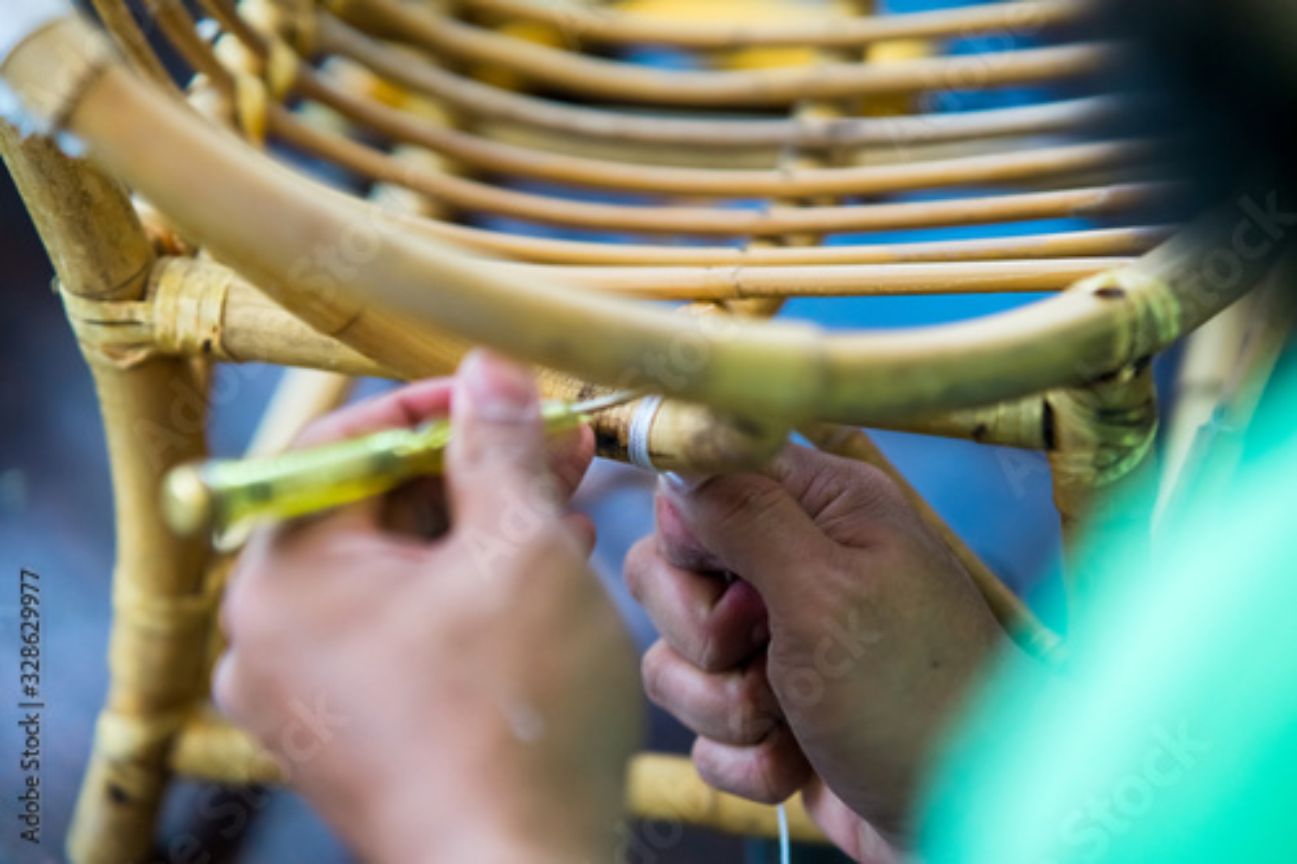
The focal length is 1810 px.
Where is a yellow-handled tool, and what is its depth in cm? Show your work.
Pixel: (325, 470)
Edge pixels: (164, 512), (636, 398)
Span in pixels = √((636 − 164)² + (512 − 398)²) = 486 px
Actual span ≈ 16.0 cm
Depth = focal length × actual span / span in pixels = 1810 × 16.0 / 486 = 59.6 cm
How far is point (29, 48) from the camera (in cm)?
59.6
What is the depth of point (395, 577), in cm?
60.3
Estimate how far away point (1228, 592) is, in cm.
61.1
